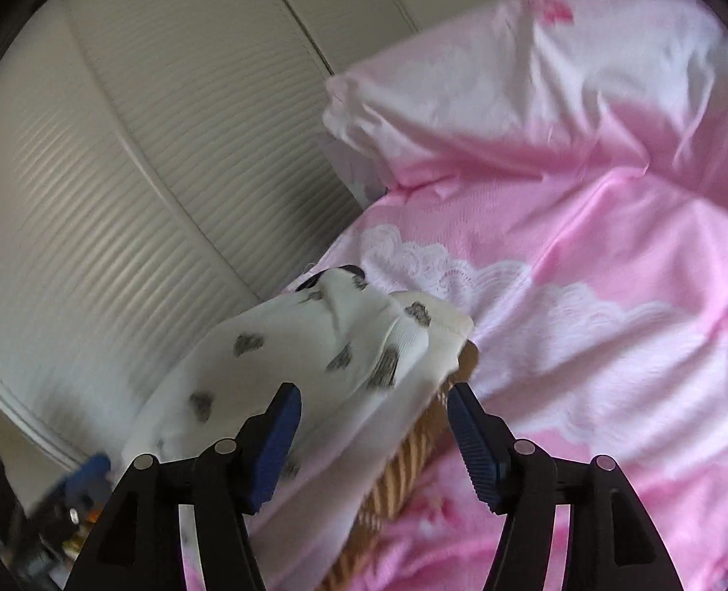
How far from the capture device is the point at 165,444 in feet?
0.565

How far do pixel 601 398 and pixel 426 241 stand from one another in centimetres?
21.2

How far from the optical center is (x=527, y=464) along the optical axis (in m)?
0.060

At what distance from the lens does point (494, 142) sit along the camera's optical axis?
273 mm

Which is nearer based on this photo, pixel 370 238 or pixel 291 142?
pixel 370 238

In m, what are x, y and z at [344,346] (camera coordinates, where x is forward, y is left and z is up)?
(0.165, 0.011, -0.028)

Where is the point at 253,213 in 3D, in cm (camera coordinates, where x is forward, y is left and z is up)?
(100.7, 39.7, 29.6)

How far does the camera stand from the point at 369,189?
0.476 metres

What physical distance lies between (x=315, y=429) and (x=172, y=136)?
102.7 centimetres

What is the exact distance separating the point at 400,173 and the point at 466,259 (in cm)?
18.4

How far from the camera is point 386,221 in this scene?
0.344 metres

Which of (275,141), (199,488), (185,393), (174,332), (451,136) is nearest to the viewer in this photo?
(199,488)

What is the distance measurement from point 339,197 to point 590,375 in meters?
1.235

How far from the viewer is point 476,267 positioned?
25.0 centimetres

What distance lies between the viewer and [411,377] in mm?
142

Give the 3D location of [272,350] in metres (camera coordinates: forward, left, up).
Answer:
(0.186, 0.059, -0.035)

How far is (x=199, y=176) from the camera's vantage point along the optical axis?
0.833 m

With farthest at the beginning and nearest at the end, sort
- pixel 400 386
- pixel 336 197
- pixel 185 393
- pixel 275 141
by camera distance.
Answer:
pixel 336 197 > pixel 275 141 > pixel 185 393 > pixel 400 386

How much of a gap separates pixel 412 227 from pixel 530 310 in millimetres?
152

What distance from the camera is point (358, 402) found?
13.4cm

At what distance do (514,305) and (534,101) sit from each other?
21.5 centimetres

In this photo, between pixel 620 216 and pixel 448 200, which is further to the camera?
pixel 448 200

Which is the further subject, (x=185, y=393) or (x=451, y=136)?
(x=451, y=136)
